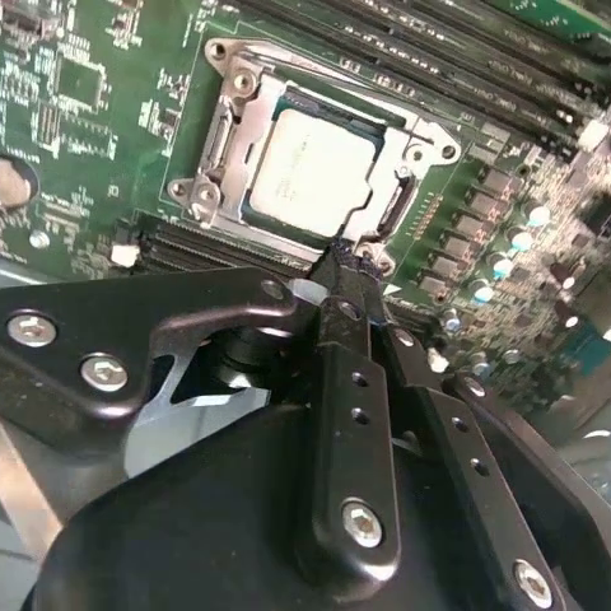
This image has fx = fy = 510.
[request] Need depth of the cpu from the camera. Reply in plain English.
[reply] Its depth is about 19.4 cm.
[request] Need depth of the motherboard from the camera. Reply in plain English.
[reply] Its depth is about 19.8 cm.
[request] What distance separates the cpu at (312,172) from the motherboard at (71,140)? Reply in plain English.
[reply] About 9.6 cm.
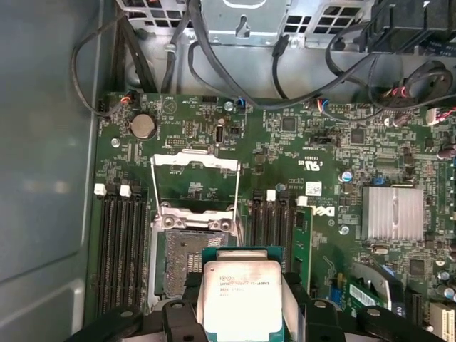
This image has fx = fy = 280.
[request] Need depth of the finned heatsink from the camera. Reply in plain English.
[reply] Its depth is about 22.2 cm.
